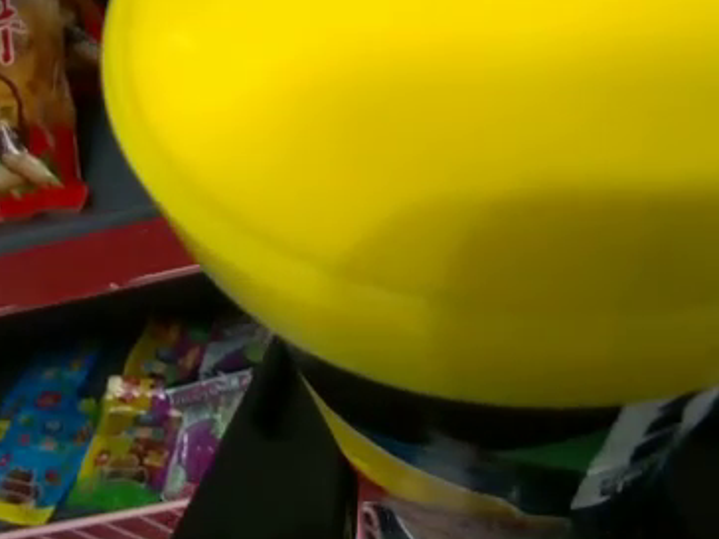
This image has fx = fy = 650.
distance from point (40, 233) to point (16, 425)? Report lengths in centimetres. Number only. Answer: 54.1
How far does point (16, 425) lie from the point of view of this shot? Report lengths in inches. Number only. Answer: 33.9
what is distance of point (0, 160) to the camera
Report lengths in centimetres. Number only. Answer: 43.5
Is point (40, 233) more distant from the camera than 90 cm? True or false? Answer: false
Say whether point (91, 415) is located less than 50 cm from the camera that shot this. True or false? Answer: false
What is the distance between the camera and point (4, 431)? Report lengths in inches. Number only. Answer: 33.9
